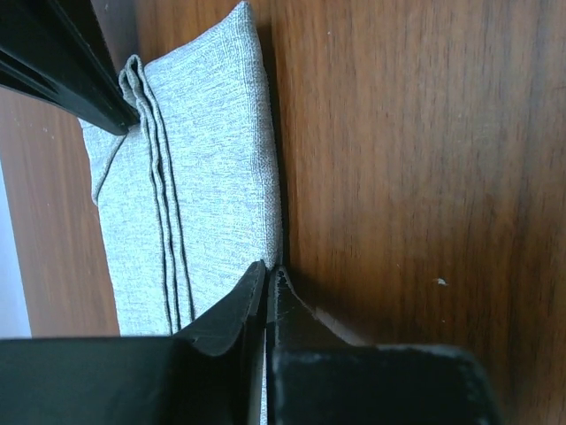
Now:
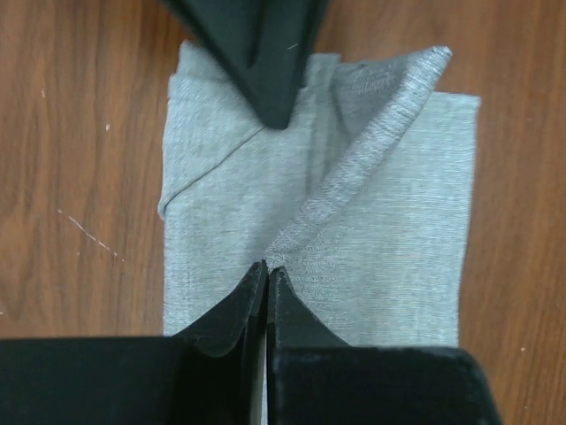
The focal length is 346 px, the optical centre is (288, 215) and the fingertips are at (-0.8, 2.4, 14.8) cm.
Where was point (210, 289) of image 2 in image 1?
[123, 265]
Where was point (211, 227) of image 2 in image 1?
[117, 219]
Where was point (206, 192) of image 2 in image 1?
[106, 193]
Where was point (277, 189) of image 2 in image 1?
[143, 183]
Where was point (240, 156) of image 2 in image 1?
[116, 162]
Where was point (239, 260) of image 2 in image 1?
[133, 244]
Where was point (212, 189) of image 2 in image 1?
[109, 190]
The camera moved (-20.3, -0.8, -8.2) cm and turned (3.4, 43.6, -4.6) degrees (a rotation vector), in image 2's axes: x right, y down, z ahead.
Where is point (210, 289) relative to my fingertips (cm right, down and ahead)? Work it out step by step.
Match in image 1: (123, 265)
Lens distortion: small
With the camera's turn undone = (123, 265) rotated by (-3.4, -43.6, 4.6) degrees = (-652, 326)
Shift in x = -652 - 210 = -862 px
Pixels from centre = -652 - 288 = -940 px
Depth = (focal length * move right - pixels from centre * move ahead) / shift = (346 * (-20.3) - (-940) * (-8.2)) / (-862) = (-7023.8 - 7708) / (-862) = -14731.8 / (-862) = 17.1 cm
Right of the camera = (x - centre x) * depth / focal length = (210 - 288) * 17.1 / 346 = -3.9 cm
Down from the camera = (y - centre y) * depth / focal length = (289 - 215) * 17.1 / 346 = 3.7 cm
From the fingertips = (right, down, depth) - fingertips = (-3.9, 3.7, 17.1) - (-0.8, 2.4, 14.8) = (-3.1, 1.3, 2.3) cm
Between the fingers? no
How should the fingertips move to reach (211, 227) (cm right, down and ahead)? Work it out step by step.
Match in image 1: (117, 219)
Lens distortion: small
With the camera's turn undone = (117, 219) rotated by (-3.4, -43.6, 4.6) degrees = (-659, 206)
Shift in x = -659 - 211 = -870 px
Pixels from centre = -659 - 288 = -947 px
Depth = (focal length * move right - pixels from centre * move ahead) / shift = (346 * (-20.3) - (-947) * (-8.2)) / (-870) = (-7023.8 - 7765.4) / (-870) = -14789.2 / (-870) = 17.0 cm
Right of the camera = (x - centre x) * depth / focal length = (211 - 288) * 17.0 / 346 = -3.8 cm
Down from the camera = (y - centre y) * depth / focal length = (227 - 215) * 17.0 / 346 = 0.6 cm
From the fingertips = (right, down, depth) - fingertips = (-3.8, 0.6, 17.0) - (-0.8, 2.4, 14.8) = (-3.0, -1.8, 2.2) cm
Between the fingers? no
